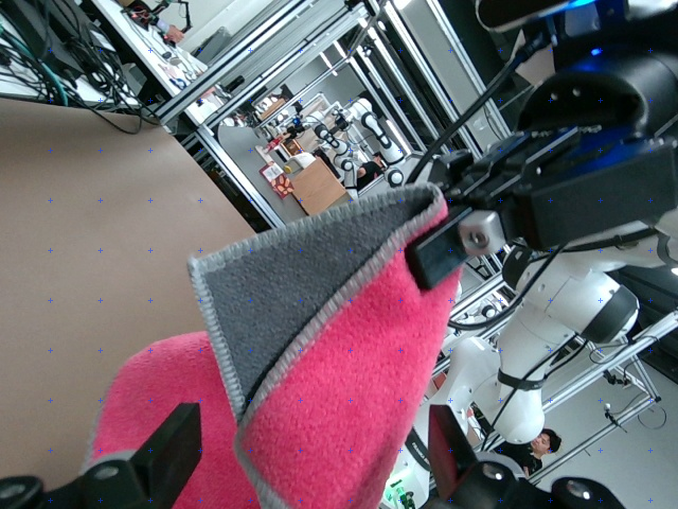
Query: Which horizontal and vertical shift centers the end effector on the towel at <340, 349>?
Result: 1.0 cm right and 3.1 cm up.
